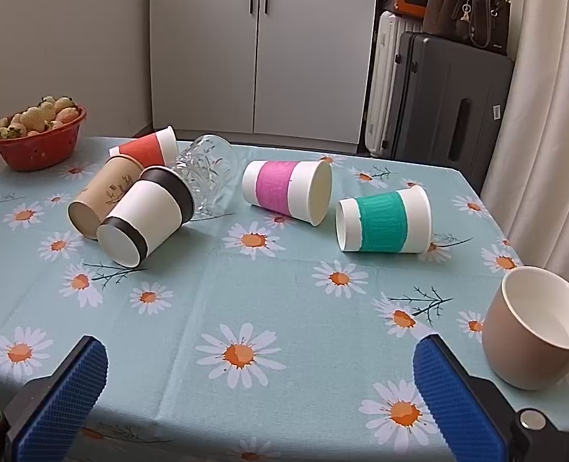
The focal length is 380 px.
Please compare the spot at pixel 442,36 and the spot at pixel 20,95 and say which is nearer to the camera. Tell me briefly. The spot at pixel 20,95.
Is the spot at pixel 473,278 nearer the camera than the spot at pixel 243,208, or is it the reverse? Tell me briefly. The spot at pixel 473,278 is nearer the lens.
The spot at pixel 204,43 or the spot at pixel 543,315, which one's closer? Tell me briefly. The spot at pixel 543,315 is nearer the lens.
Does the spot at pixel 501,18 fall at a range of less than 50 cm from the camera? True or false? false
